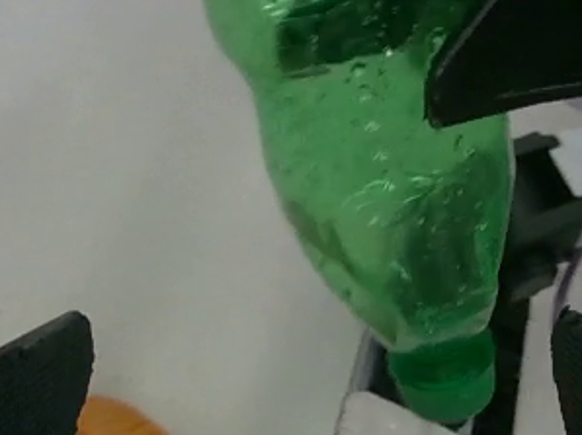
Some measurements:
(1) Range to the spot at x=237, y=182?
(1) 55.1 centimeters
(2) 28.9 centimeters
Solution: 1
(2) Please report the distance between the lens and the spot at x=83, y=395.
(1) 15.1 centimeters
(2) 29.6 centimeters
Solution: 1
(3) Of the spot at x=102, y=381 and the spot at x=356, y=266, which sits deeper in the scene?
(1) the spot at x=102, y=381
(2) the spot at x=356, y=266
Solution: 1
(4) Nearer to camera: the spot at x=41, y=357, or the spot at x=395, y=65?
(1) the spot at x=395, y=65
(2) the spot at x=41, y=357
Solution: 2
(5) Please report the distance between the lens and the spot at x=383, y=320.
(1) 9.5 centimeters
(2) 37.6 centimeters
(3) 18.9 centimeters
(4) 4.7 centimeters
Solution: 3
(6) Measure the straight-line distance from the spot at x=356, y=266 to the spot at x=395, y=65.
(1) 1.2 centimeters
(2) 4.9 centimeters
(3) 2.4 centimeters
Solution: 2
